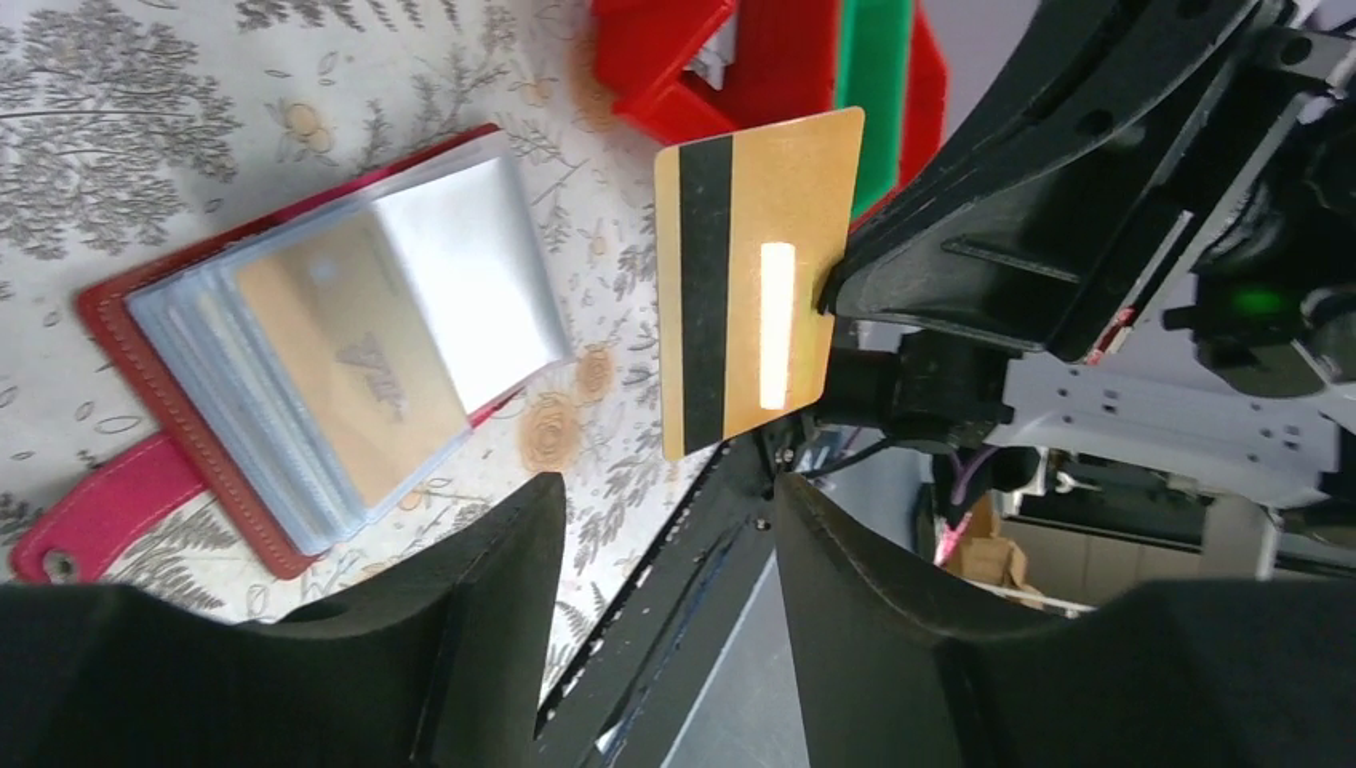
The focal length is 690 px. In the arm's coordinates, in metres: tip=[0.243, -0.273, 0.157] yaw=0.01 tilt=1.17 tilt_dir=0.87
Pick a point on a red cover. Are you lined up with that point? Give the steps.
Red cover: pixel (101, 304)
Where the gripper would land, going straight down: (342, 428)
Gap right in the image ~ -0.055 m
Gap up in the image ~ 0.039 m
Image right, in the arm's axes = (cos(yaw), sin(yaw)) = (cos(0.01), sin(0.01)) = (1.000, 0.010)
Image up, in the arm's axes = (-sin(yaw), cos(yaw)) = (-0.010, 1.000)
Move = gap right * image right + gap up * image up = -0.055 * (1.000, 0.010) + 0.039 * (-0.010, 1.000) = (-0.055, 0.038) m
Goal = tip + move = (0.243, -0.273) + (-0.055, 0.038) = (0.188, -0.235) m
Length of the move = sqrt((-0.055)**2 + 0.038**2) = 0.067 m
Lined up (within 0.02 m)? 0.067 >= 0.02, so no
